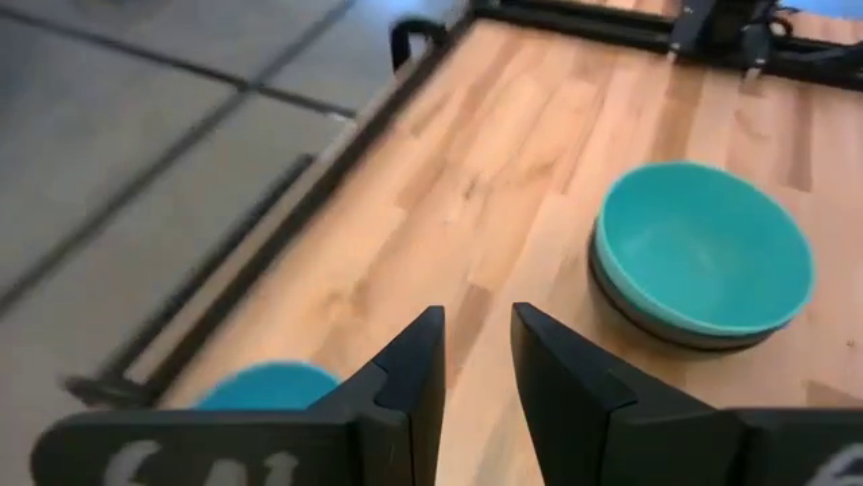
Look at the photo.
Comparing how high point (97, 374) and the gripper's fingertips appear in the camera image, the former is lower.
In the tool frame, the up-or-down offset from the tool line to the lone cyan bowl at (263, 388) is 15 centimeters down.
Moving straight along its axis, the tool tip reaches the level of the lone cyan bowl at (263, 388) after 16 centimeters.
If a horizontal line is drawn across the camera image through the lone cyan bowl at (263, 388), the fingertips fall above it.
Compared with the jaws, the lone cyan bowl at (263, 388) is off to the left.
